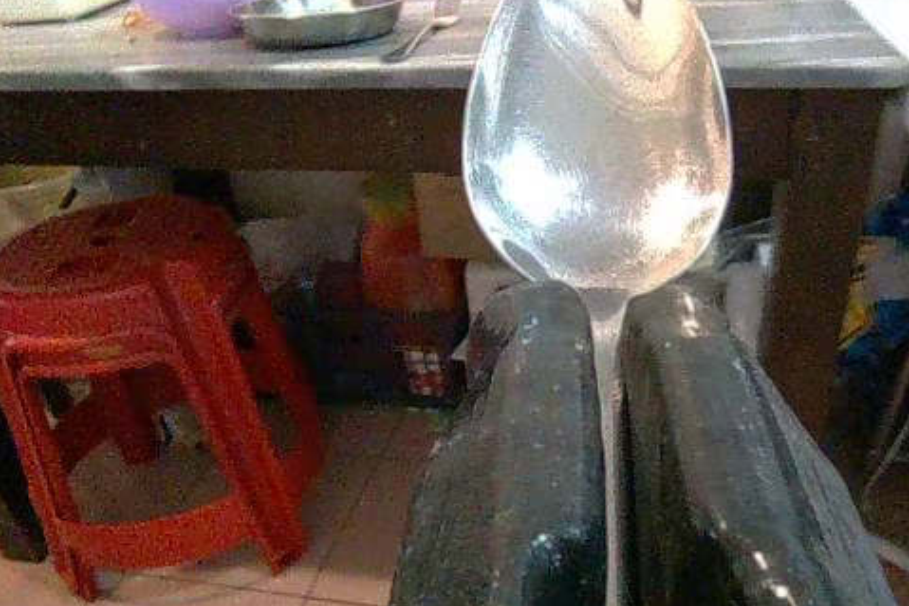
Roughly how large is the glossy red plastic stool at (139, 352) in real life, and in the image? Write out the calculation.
True size ≈ 48.6 cm
Endpoints: (90, 207), (209, 559)
Size in pixels = √((209 - 90)² + (559 - 207)²) = 372 px
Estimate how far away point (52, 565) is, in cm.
109.7
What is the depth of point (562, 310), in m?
0.093
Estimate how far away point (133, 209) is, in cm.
100.6
